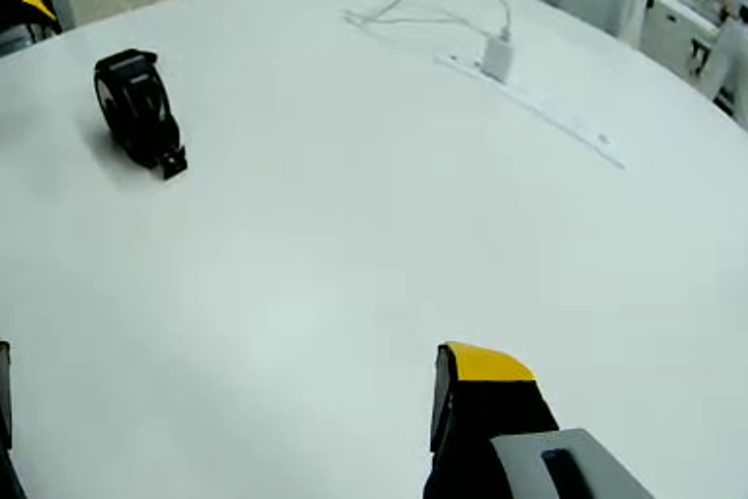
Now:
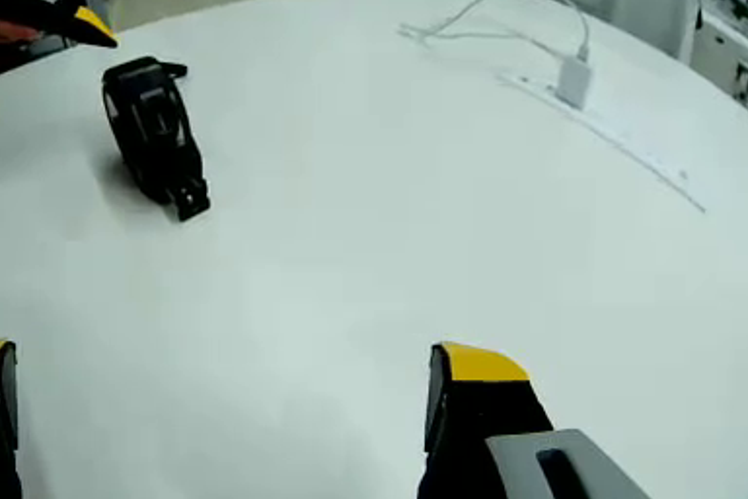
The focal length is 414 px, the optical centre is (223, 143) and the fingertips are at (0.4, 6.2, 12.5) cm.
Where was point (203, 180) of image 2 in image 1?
[181, 146]
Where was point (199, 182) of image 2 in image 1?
[177, 148]
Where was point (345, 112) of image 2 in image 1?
[297, 89]
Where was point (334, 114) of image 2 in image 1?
[287, 91]
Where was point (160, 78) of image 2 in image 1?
[144, 66]
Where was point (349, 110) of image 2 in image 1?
[300, 87]
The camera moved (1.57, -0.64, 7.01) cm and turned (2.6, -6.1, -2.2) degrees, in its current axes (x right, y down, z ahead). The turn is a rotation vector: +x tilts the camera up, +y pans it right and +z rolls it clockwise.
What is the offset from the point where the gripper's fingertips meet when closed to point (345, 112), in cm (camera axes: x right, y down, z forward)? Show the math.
Same point in image 1: (297, 89)
Lens distortion: small
Corrected for the turn = (297, 89) rotated by (-2.6, 6.1, 2.2) degrees = (345, 111)
Parallax in y = 111 - 112 = -1 px, too small to triangulate
Depth ≈ 33.9 cm
Right of the camera ≈ 10.3 cm
Down from the camera ≈ -2.6 cm
Offset = (right, down, depth) - fingertips = (10.3, -2.6, 33.9) - (0.4, 6.2, 12.5) = (9.9, -8.8, 21.4) cm
If I closed now, would that point be between the fingertips? no
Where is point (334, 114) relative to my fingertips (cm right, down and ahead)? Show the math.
Same point in image 1: (287, 91)
Lens distortion: small
Corrected for the turn = (287, 91) rotated by (-2.6, 6.1, 2.2) degrees = (334, 112)
Parallax in y = 112 - 114 = -2 px, too small to triangulate
Depth ≈ 33.8 cm
Right of the camera ≈ 9.3 cm
Down from the camera ≈ -2.5 cm
Offset = (right, down, depth) - fingertips = (9.3, -2.5, 33.8) - (0.4, 6.2, 12.5) = (8.9, -8.7, 21.3) cm
If I closed now, would that point be between the fingertips? no
